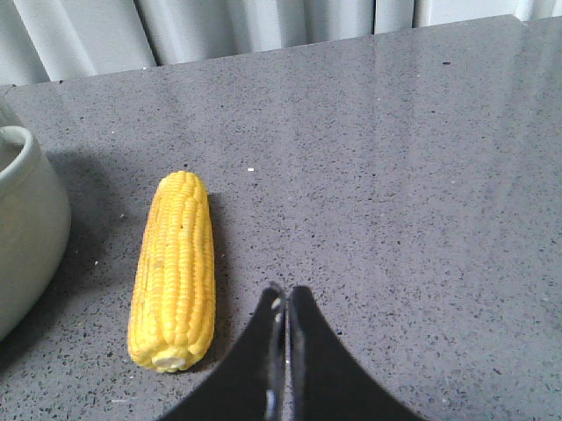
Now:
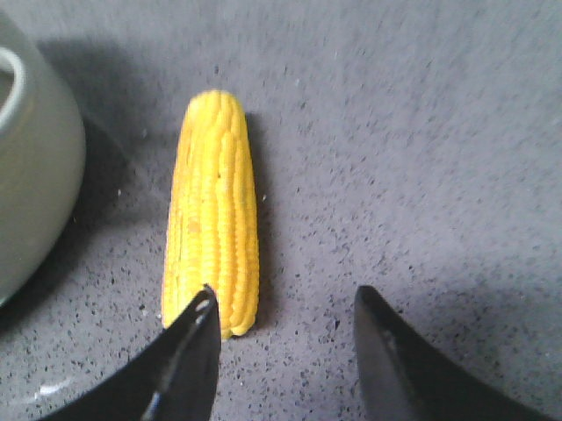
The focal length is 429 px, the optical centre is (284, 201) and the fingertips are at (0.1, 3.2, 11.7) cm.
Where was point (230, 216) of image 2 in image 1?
[190, 255]
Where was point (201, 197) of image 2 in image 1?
[166, 242]
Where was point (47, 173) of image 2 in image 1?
[37, 234]
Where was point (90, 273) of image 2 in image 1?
[65, 330]
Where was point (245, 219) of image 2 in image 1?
[203, 259]
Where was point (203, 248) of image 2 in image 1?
[166, 279]
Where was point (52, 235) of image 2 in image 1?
[35, 292]
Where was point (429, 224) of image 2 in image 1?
[360, 263]
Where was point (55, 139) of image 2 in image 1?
[46, 208]
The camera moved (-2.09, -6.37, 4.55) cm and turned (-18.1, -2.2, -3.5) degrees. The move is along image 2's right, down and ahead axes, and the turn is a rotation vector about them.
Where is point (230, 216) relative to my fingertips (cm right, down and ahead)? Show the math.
In image 1: (190, 255)
Lens distortion: small
Without the rotation = (190, 255) rotated by (18.1, 2.2, 3.5) degrees = (207, 113)
Parallax in y = 113 − 216 = -103 px
Pixels from centre = 113 − 201 = -88 px
Depth = (focal length × move down − pixels from centre × move ahead) ÷ parallax = (429 × (-6.37) − (-88) × 4.55) ÷ (-103) = (-2732.73 − (-400.4)) ÷ (-103) = -2332.33 ÷ (-103) = 22.6 cm
Right of the camera = (x − centre x) × depth ÷ focal length = (230 − 284) × 22.6 ÷ 429 = -2.8 cm
Down from the camera = (y − centre y) × depth ÷ focal length = (216 − 201) × 22.6 ÷ 429 = 0.8 cm
Offset = (right, down, depth) − fingertips = (-2.8, 0.8, 22.6) − (0.1, 3.2, 11.7) = (-2.9, -2.4, 10.9) cm
If I closed now, would that point be between the fingertips? no
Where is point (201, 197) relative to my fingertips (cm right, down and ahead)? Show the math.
In image 1: (166, 242)
Lens distortion: small
Without the rotation = (166, 242) rotated by (18.1, 2.2, 3.5) degrees = (183, 98)
Parallax in y = 98 − 197 = -99 px
Pixels from centre = 98 − 201 = -103 px
Depth = (focal length × move down − pixels from centre × move ahead) ÷ parallax = (429 × (-6.37) − (-103) × 4.55) ÷ (-99) = (-2732.73 − (-468.65)) ÷ (-99) = -2264.08 ÷ (-99) = 22.9 cm
Right of the camera = (x − centre x) × depth ÷ focal length = (201 − 284) × 22.9 ÷ 429 = -4.4 cm
Down from the camera = (y − centre y) × depth ÷ focal length = (197 − 201) × 22.9 ÷ 429 = -0.2 cm
Offset = (right, down, depth) − fingertips = (-4.4, -0.2, 22.9) − (0.1, 3.2, 11.7) = (-4.5, -3.4, 11.2) cm
If I closed now, would that point be between the fingertips? no
